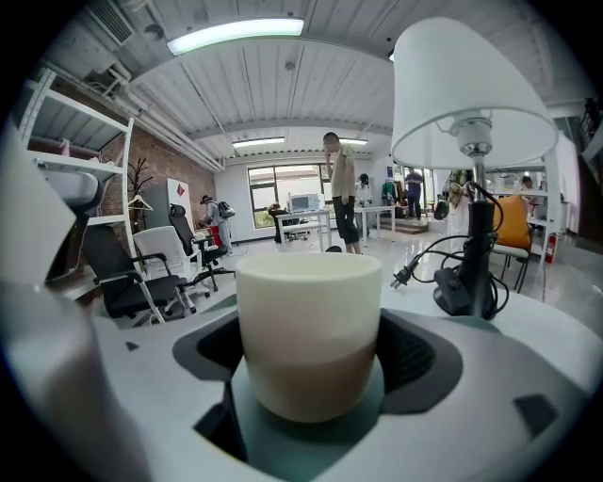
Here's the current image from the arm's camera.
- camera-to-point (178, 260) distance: 1.07 m
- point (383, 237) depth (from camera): 3.27 m
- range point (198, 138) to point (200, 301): 3.27 m
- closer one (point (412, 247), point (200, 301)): Point (200, 301)
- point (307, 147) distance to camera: 4.16 m
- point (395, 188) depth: 4.80 m
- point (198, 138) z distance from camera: 2.27 m
